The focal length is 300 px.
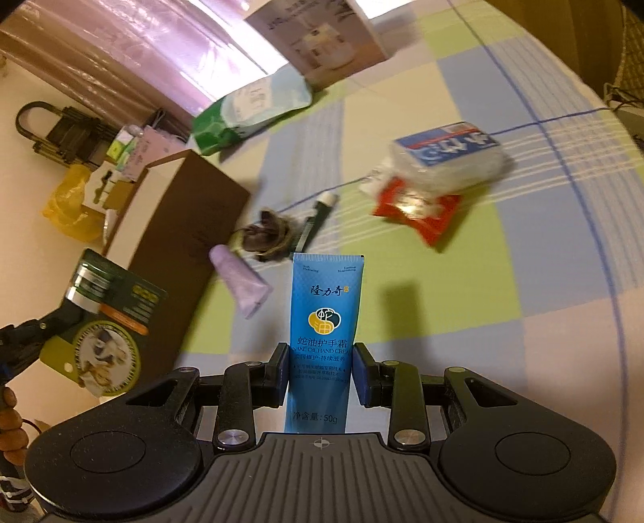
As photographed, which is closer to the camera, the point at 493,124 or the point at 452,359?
the point at 452,359

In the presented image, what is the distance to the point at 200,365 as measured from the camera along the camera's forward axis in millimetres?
357

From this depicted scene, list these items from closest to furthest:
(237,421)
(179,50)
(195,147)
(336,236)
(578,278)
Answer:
1. (237,421)
2. (578,278)
3. (336,236)
4. (195,147)
5. (179,50)

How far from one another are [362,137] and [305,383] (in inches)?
11.96

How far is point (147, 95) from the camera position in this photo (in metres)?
1.394

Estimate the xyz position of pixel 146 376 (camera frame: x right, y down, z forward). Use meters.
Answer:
(-0.249, 0.139, 0.361)

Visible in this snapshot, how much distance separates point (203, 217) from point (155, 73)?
1.564 meters

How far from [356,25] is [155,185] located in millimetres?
469

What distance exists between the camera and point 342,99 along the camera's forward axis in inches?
15.20

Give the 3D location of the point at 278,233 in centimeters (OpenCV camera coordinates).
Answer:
(-4.7, -4.9, 32.6)

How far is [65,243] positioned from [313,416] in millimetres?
1899

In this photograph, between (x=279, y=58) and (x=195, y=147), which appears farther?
(x=279, y=58)

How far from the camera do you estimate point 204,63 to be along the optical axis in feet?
4.025

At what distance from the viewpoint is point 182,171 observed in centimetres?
33.9

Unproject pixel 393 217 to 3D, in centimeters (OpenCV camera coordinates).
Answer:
(6.3, -5.3, 25.1)

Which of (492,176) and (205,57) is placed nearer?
(492,176)

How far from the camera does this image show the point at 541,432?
0.049 metres

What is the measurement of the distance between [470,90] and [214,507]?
0.385 m

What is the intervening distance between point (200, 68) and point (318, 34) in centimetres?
138.3

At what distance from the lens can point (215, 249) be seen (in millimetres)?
378

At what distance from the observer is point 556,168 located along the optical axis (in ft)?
0.601

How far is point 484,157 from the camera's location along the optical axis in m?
0.196

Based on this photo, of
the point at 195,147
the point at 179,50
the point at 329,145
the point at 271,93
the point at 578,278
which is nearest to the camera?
the point at 578,278
